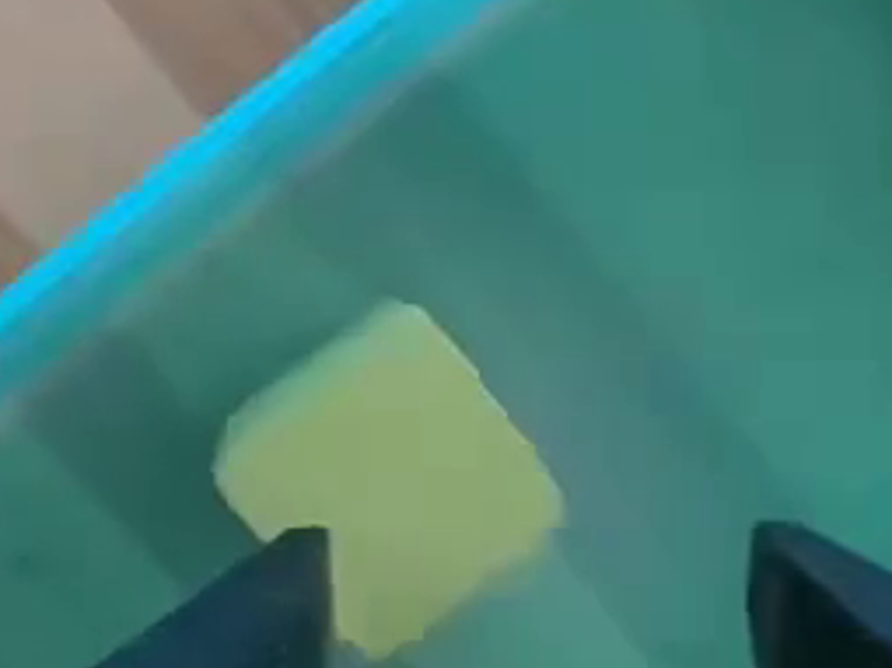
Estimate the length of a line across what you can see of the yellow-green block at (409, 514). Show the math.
Actual size ≈ 3.3 cm
Edge pixels: (299, 367), (471, 596)
Size in the image = √((471 - 299)² + (596 - 367)²) = 286 px
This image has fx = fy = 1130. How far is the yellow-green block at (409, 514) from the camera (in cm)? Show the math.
Distance = focal length × actual size / size in the image = 1130 × 3.3 / 286 = 13.0 cm
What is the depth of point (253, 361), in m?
0.156
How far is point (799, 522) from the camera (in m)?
0.176
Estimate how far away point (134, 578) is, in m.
0.159
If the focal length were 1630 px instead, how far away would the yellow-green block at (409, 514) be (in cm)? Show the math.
Distance = focal length × actual size / size in the image = 1630 × 3.3 / 286 = 18.8 cm
